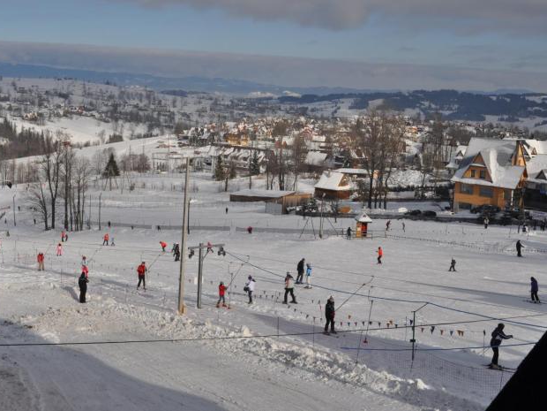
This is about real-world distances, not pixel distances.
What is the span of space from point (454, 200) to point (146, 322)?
1884 inches

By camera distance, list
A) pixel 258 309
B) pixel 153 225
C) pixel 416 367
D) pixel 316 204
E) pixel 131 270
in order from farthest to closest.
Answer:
pixel 316 204 > pixel 153 225 > pixel 131 270 > pixel 258 309 > pixel 416 367

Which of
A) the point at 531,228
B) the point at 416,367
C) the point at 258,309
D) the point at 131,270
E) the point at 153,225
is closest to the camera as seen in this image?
the point at 416,367

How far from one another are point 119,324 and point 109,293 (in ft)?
18.6

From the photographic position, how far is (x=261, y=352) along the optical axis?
17.7 metres

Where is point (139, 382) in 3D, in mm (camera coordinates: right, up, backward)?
(-3498, -4617, -15596)

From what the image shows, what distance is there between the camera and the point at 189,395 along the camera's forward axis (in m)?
14.7

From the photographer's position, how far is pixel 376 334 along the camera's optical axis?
63.6 ft

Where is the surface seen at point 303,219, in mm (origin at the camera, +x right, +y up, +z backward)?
(2626, -1257, -53110)

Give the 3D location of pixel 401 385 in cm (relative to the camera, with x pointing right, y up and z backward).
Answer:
(313, -439, -1457)

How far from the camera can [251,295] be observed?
24011 millimetres

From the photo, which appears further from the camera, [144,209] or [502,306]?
[144,209]

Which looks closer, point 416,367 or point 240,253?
point 416,367

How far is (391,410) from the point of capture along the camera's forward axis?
13.5m

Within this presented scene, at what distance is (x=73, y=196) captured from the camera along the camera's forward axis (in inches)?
2613

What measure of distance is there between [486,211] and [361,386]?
43.4 metres

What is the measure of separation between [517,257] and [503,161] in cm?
2741

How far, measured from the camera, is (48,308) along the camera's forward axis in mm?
22995

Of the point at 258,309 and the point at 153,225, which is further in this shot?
the point at 153,225

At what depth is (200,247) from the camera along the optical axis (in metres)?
22.8

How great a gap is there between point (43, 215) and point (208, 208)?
61.0 feet

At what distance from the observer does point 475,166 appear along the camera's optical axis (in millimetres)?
60060

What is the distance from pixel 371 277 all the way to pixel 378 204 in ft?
148
